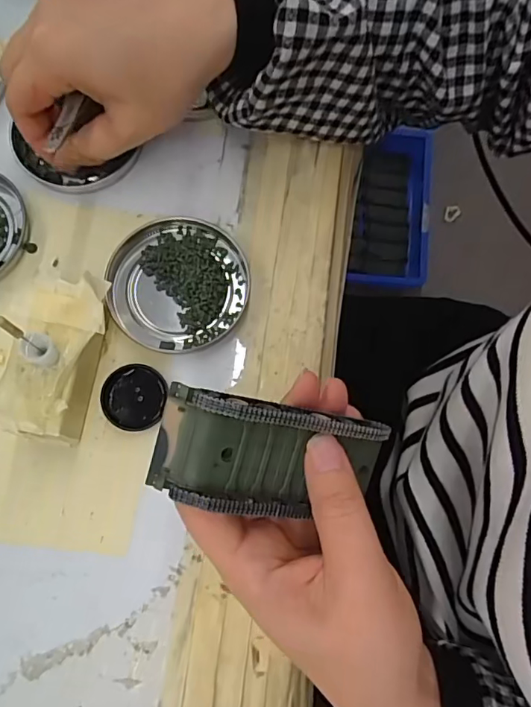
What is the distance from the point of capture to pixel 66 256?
0.950 feet

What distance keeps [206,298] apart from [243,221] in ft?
0.18

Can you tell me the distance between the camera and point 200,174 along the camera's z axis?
1.027 ft

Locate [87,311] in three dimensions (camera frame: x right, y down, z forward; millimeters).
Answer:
(-89, -20, 246)

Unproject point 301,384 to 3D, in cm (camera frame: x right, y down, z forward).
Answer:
(1.5, 1.4, 21.6)

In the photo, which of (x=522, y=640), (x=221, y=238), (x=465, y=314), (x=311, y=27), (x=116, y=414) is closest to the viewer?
(x=522, y=640)

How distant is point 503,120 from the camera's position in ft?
1.08

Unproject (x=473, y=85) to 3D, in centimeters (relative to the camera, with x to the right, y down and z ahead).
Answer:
(11.5, -15.0, 30.1)

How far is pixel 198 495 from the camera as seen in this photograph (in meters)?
0.19

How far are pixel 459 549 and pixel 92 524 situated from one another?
214 millimetres

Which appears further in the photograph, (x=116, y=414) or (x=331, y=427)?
(x=116, y=414)

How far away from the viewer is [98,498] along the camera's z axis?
0.26m

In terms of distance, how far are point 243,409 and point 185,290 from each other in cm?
12.0

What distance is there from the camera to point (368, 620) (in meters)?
0.18

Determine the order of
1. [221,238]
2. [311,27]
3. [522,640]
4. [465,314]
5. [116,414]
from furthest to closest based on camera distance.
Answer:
1. [465,314]
2. [221,238]
3. [116,414]
4. [311,27]
5. [522,640]

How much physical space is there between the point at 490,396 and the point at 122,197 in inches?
9.26

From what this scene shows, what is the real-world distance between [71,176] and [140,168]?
0.04m

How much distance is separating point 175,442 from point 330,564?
7.4 centimetres

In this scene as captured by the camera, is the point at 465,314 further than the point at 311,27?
Yes

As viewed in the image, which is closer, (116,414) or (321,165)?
(116,414)

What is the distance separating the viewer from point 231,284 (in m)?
0.29

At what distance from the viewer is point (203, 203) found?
30.7 centimetres

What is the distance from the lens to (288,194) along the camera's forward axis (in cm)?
30.2
